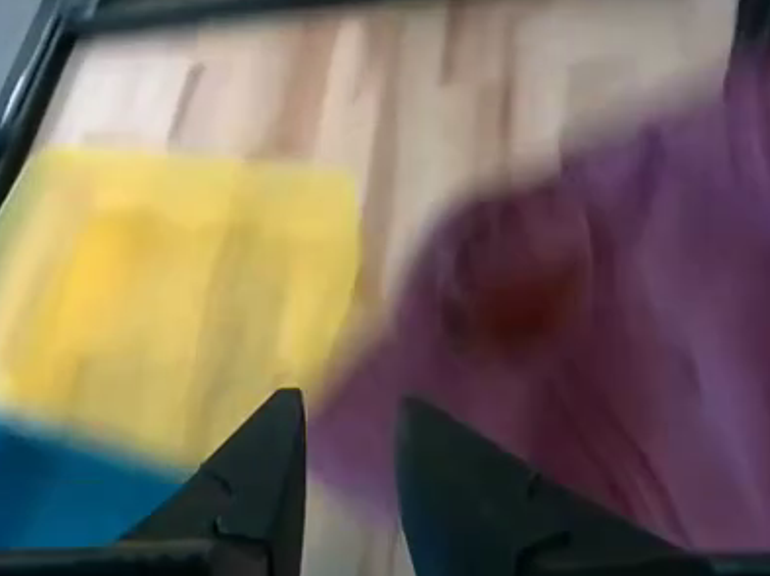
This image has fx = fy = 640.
Along the tool axis, the yellow tray near (149, 304) sits beyond the tool tip by 33.6 centimeters.
The sideways correction needed to align the end effector with the yellow tray near (149, 304) is 11.8 centimeters to the left.
